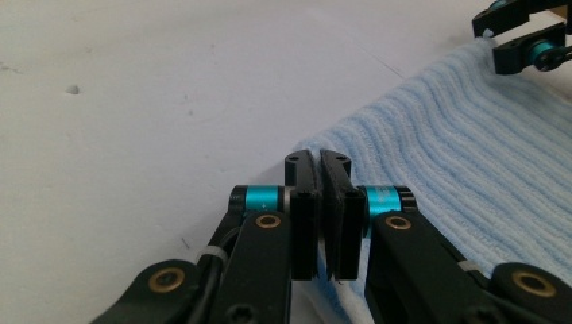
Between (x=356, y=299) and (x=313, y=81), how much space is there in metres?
0.142

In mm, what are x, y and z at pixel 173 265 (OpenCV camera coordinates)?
(-23, 21, 59)

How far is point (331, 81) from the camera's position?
19.9 cm

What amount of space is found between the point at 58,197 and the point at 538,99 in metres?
0.314

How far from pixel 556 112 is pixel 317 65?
0.606 ft

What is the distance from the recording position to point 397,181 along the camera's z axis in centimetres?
14.8

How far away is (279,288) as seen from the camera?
0.168 ft

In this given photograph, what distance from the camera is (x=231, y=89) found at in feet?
0.570

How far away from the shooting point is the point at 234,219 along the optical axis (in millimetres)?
79

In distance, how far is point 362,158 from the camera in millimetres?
144

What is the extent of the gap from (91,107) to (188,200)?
73 millimetres

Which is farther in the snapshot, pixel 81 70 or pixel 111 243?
pixel 81 70

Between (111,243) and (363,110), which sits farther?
(363,110)

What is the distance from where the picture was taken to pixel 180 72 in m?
0.173

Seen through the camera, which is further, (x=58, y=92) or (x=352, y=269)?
(x=58, y=92)

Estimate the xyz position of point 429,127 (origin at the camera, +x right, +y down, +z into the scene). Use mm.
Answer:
(89, -21, 181)

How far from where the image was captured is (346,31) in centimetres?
24.4

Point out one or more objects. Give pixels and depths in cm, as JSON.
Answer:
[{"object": "towel", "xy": [472, 155], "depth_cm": 17.2}]
